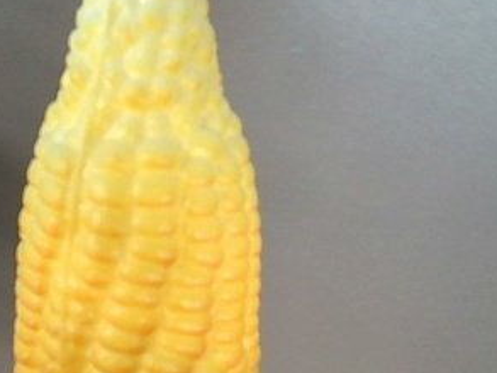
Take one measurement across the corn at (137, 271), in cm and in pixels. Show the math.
Actual span ≈ 3.9 cm
Endpoints: (17, 270), (257, 273)
Apparent span = √((257 − 17)² + (273 − 270)²) = 240 px
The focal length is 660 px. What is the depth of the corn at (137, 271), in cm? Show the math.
Depth = focal length × actual span ÷ apparent span = 660 × 3.9 ÷ 240 = 10.7 cm
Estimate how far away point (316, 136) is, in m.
0.358
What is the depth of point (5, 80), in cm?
36.6
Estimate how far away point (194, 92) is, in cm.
9.8
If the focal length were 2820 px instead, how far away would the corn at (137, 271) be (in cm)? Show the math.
Depth = focal length × actual span ÷ apparent span = 2820 × 3.9 ÷ 240 = 45.8 cm
